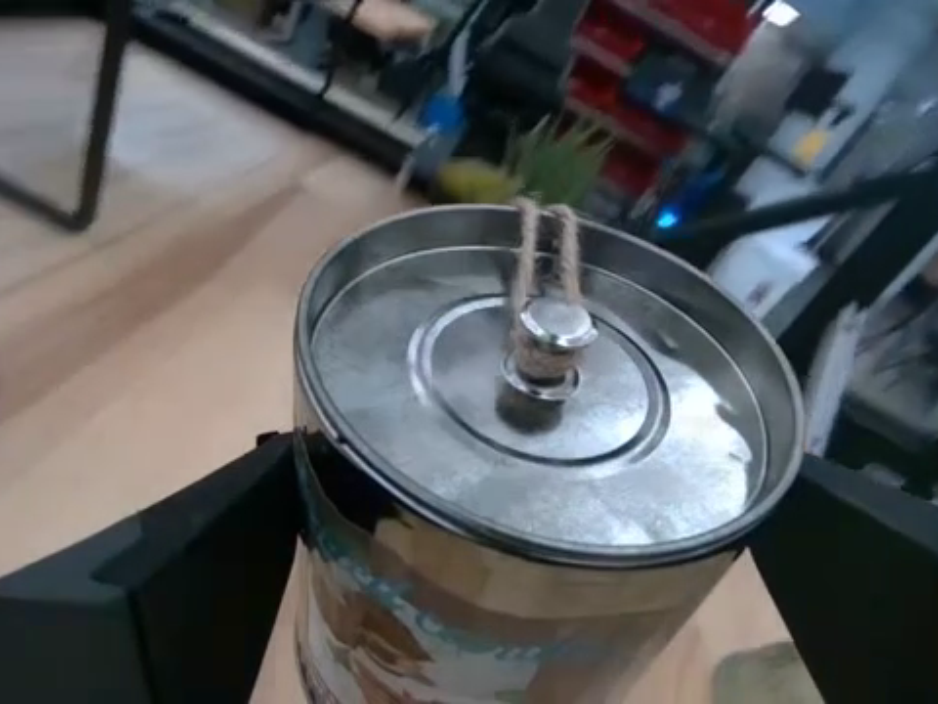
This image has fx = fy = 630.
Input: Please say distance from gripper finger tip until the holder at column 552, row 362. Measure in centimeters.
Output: about 2.9 cm
